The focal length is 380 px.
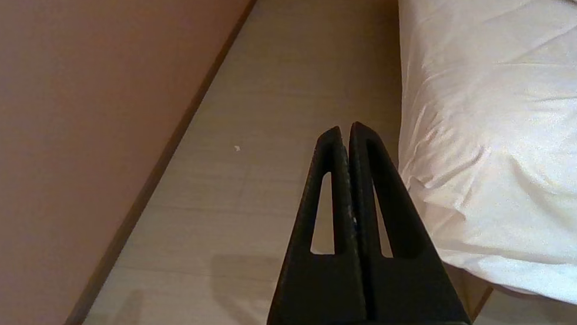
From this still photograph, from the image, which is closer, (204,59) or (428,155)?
(428,155)

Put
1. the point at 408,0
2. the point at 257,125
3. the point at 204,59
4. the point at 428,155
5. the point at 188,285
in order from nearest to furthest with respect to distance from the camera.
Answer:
the point at 428,155
the point at 408,0
the point at 188,285
the point at 257,125
the point at 204,59

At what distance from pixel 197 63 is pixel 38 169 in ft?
2.572

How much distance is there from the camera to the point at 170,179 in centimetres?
121.7

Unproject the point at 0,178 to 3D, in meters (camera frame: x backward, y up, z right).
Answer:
(-0.678, -0.026, -0.487)

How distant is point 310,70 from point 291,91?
15.9 cm

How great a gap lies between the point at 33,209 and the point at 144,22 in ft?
1.893

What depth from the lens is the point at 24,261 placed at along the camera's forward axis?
2.439ft

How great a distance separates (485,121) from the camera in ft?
1.572

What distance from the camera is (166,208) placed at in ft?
3.723

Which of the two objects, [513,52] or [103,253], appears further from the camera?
[103,253]

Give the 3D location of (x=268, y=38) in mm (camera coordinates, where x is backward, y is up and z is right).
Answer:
(-1805, 586, -94)

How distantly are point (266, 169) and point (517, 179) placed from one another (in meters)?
0.827

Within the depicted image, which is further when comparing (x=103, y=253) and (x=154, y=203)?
(x=154, y=203)

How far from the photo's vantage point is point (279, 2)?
82.42 inches

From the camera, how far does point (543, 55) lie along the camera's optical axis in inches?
21.39

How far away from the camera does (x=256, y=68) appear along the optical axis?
5.345 ft

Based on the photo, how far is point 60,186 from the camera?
2.675 ft

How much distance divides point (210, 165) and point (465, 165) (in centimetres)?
90.2

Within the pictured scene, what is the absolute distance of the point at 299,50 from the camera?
1708mm

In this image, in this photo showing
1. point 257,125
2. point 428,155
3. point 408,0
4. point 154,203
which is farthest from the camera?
point 257,125

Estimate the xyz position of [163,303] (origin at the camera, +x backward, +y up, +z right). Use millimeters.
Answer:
(-936, -335, -298)

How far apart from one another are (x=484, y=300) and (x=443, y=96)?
0.473 meters
